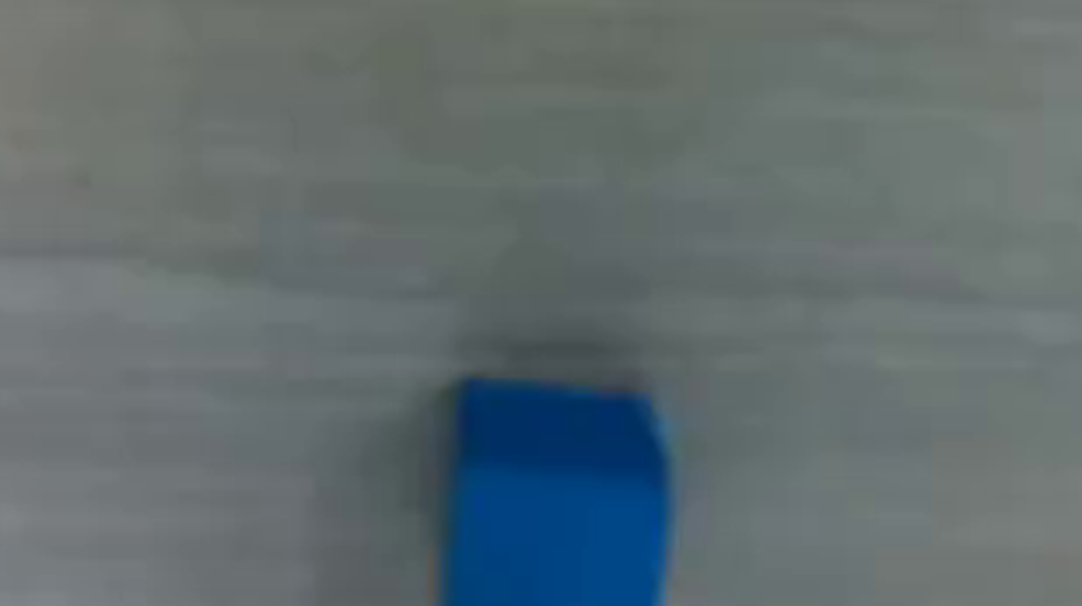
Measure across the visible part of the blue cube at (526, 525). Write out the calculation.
Actual size ≈ 2.6 cm
Edge pixels: (448, 519), (668, 536)
Size in pixels = √((668 − 448)² + (536 − 519)²) = 221 px
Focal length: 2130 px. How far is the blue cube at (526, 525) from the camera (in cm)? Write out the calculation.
Distance from the camera = focal length × actual size / size in pixels = 2130 × 2.6 / 221 = 25.1 cm
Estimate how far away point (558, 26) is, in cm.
26.0
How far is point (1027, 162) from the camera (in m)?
0.266
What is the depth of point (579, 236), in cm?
26.7
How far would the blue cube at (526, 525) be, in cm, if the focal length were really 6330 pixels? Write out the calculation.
Distance from the camera = focal length × actual size / size in pixels = 6330 × 2.6 / 221 = 74.5 cm
